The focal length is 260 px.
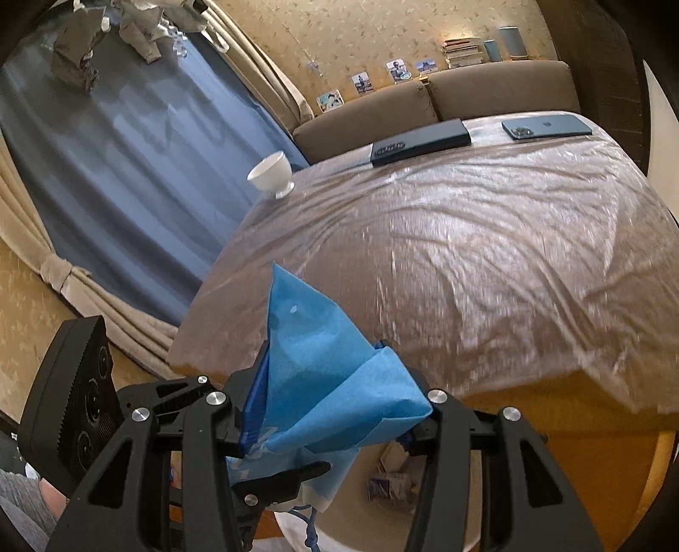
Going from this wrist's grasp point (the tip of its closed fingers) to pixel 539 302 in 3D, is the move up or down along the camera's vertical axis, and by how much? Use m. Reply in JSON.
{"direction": "up", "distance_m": 0.027}

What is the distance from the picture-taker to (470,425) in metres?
0.067

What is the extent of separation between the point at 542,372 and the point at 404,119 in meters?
1.543

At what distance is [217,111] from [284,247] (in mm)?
1229

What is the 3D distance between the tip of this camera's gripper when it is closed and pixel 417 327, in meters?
0.085

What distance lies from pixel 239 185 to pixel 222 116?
0.425 meters

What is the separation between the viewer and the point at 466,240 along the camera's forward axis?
0.659 ft

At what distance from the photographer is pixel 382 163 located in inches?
13.74

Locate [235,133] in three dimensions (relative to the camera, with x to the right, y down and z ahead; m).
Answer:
(-0.491, -0.824, 1.169)

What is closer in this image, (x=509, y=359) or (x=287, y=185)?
(x=509, y=359)

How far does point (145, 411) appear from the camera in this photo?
0.209 ft

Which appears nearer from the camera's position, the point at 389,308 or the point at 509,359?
the point at 509,359

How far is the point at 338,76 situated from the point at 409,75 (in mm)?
463

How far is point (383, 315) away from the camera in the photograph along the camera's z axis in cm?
20.6

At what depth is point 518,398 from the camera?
114 millimetres

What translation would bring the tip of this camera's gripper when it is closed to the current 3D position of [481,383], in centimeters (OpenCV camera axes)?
(9.3, 2.2, 0.4)

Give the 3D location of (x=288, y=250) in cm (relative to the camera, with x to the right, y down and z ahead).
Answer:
(-5.2, -4.9, 34.6)

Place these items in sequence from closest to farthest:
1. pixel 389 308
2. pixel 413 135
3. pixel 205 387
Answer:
1. pixel 205 387
2. pixel 389 308
3. pixel 413 135

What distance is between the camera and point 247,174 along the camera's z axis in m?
1.226

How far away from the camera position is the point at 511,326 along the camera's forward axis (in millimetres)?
141

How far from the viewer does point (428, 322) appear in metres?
0.180

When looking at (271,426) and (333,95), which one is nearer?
(271,426)

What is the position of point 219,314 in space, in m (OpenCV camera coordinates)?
(-0.153, 0.038, 0.349)

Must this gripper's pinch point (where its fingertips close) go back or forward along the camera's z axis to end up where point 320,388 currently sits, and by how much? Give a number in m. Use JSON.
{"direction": "back", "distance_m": 0.040}

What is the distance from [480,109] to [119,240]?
1777 mm

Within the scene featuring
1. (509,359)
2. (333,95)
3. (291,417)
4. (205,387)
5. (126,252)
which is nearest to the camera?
(291,417)

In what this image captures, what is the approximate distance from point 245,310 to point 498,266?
0.922 feet
